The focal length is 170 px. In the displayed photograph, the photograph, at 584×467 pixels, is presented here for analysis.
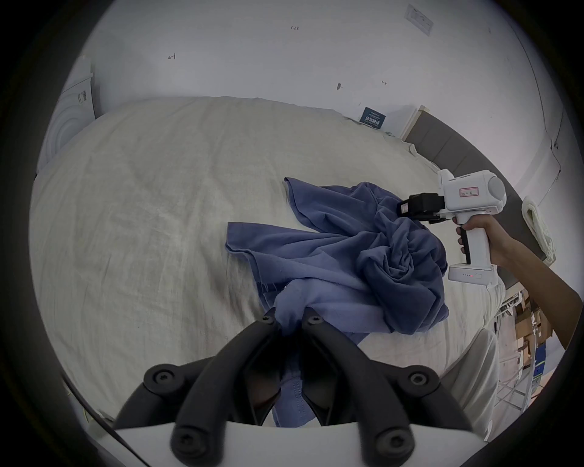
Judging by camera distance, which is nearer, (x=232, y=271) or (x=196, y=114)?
(x=232, y=271)

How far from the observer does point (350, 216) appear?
0.281 m

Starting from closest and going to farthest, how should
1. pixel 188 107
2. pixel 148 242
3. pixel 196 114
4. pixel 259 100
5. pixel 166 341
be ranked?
pixel 166 341 → pixel 148 242 → pixel 196 114 → pixel 188 107 → pixel 259 100

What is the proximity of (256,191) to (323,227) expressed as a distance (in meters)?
0.122

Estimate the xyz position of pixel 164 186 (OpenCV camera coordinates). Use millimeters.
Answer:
(-213, -79, 230)

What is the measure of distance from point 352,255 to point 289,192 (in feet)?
0.469

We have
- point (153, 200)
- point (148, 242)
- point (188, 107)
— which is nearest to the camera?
point (148, 242)

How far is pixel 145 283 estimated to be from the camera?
14.8 cm

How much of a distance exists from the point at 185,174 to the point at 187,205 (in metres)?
0.079

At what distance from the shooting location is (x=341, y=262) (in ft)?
0.687

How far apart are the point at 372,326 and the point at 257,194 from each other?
25.0 centimetres

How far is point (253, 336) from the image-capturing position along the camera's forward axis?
74 mm

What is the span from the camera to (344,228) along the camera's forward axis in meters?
0.257

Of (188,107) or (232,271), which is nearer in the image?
(232,271)

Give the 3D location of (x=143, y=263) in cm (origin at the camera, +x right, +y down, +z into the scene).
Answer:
(-18.4, 3.6, 15.9)

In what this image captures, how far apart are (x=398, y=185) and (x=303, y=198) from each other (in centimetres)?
35.3

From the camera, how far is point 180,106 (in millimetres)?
476

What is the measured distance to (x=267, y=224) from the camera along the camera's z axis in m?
0.242

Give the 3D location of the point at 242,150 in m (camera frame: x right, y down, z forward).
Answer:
(-0.108, -0.181, 0.335)

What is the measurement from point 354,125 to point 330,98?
10.48 inches

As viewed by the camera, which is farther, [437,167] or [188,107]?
[437,167]

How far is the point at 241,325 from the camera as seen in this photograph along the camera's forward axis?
0.158 m

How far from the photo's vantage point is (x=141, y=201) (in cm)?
20.3
